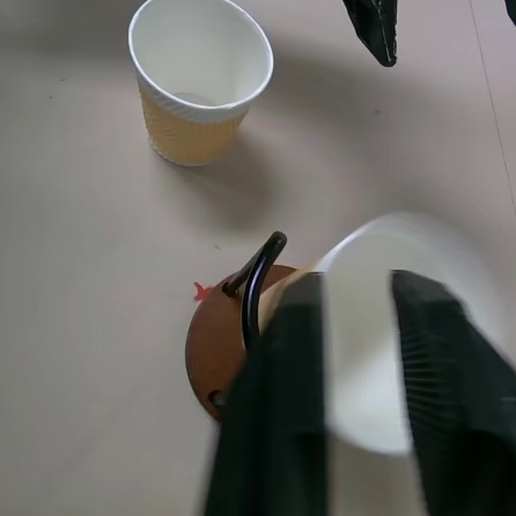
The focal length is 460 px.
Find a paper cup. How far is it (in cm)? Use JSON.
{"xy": [200, 52], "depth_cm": 27.6}
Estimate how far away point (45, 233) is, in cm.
26.2
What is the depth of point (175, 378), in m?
0.270
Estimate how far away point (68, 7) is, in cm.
30.4
